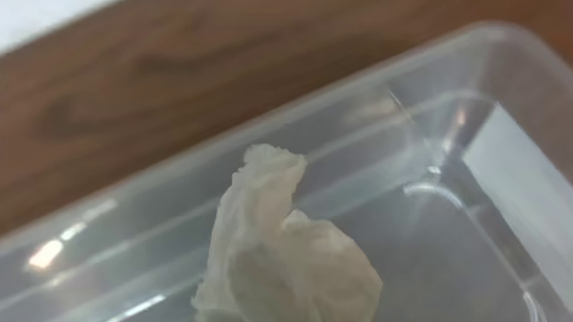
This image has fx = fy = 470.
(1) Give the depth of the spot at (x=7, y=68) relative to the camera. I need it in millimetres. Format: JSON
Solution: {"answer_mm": 334}
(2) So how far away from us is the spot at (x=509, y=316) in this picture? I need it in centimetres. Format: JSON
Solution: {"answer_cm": 23.2}
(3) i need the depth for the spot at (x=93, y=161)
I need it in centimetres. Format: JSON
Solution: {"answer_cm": 29.2}
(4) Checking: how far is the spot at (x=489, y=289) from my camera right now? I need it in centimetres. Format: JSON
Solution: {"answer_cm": 23.9}
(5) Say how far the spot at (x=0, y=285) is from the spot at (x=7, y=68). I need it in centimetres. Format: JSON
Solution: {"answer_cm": 21.5}
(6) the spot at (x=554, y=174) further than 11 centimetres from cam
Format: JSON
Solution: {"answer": true}
